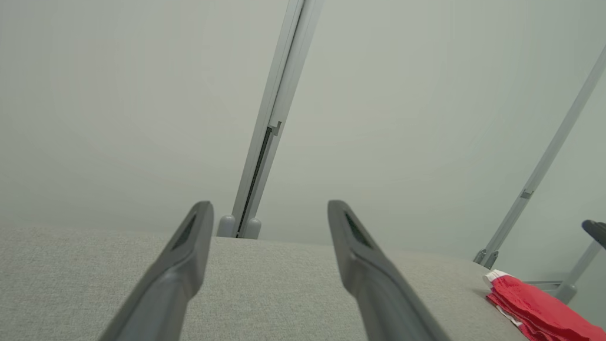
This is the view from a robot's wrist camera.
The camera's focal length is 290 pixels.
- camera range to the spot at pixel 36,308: 199 mm
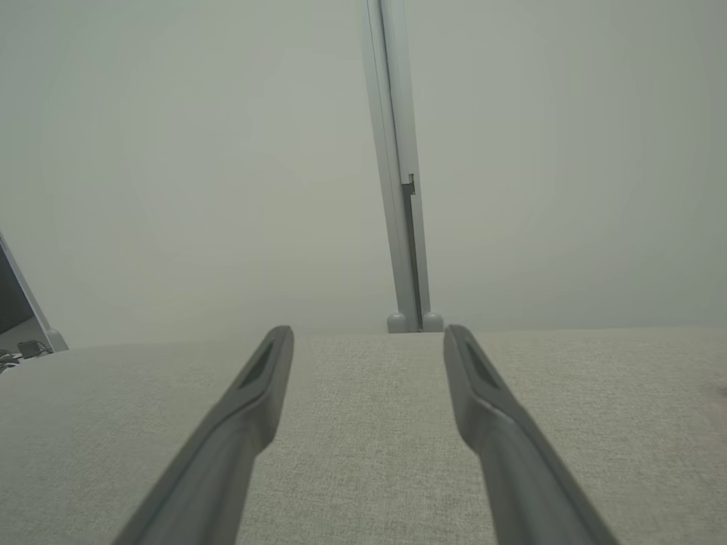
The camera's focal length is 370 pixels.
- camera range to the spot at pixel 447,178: 634 mm
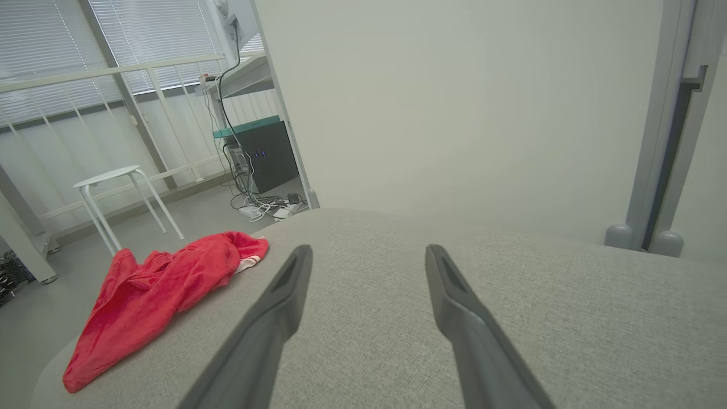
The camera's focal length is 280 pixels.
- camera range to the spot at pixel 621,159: 464 mm
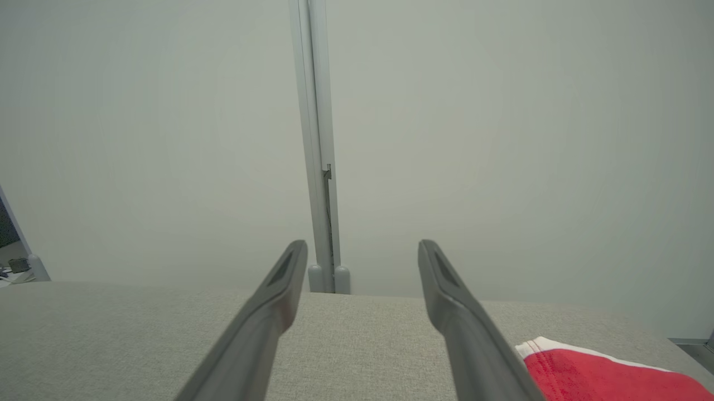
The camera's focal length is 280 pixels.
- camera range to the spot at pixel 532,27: 478 mm
